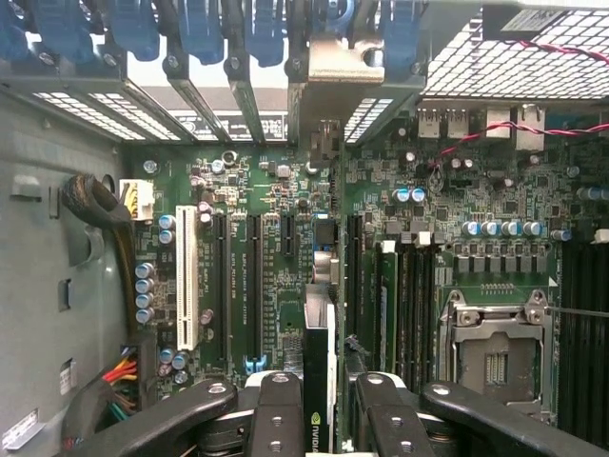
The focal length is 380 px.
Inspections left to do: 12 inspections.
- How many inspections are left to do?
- There are 12 inspections left to do.
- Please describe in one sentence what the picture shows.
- The picture shows the inside of an open computer case, with a green motherboard, expansion slots, blue latches and cables, and a black gripper holding a card marked with the NVIDIA name.
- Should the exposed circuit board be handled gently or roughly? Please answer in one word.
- Gently
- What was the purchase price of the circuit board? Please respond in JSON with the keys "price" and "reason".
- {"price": null, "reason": "The purchase price cannot be determined from the photo."}
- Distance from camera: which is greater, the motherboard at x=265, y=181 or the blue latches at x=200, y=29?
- the motherboard
